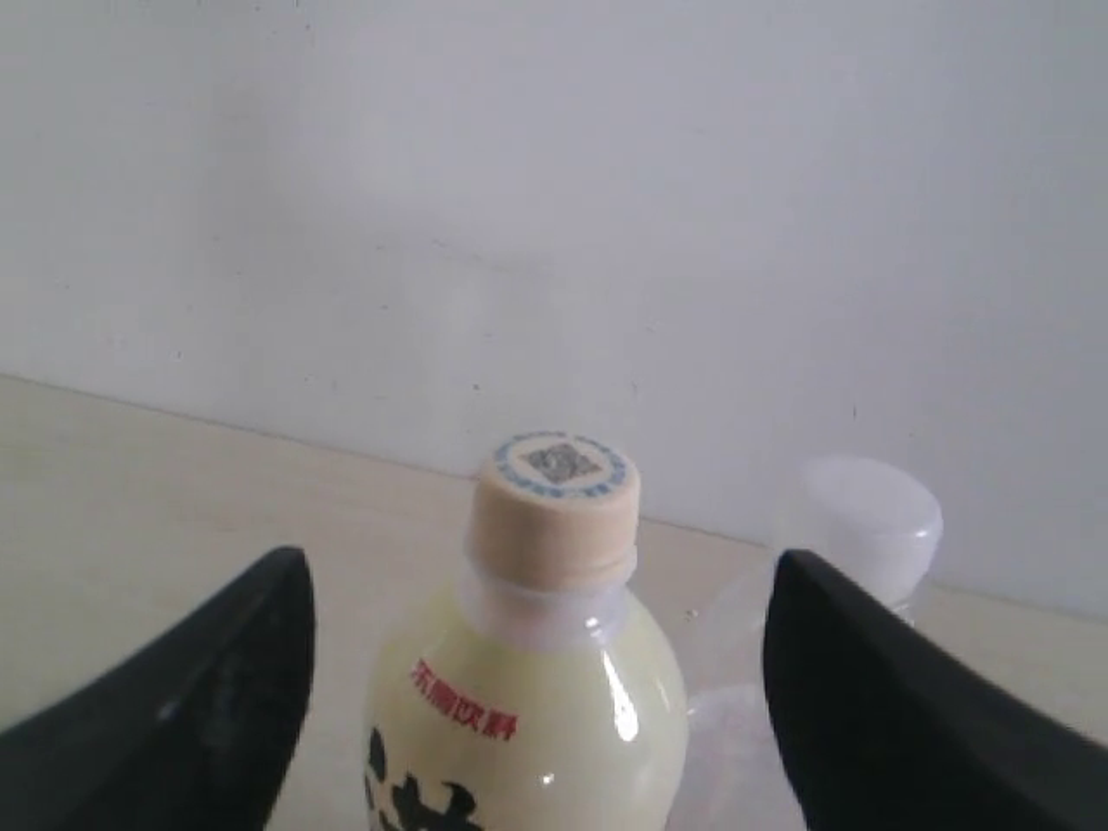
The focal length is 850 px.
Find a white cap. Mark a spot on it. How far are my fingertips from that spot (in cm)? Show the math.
Where the fingertips would meet: pixel (547, 605), depth ≈ 12.0 cm
White cap: pixel (852, 509), depth ≈ 51.3 cm
Forward = object depth - fingertip depth = 51.3 - 12.0 = 39.3 cm
Right of the fingertips ≈ 18.0 cm
Down from the fingertips ≈ 4.6 cm
Distance = √(forward² + right² + down²) = √(39.3² + 18.0² + 4.6²) = 43.5 cm
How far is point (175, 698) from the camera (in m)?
0.08
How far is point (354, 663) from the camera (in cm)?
39.8
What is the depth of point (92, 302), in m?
0.58
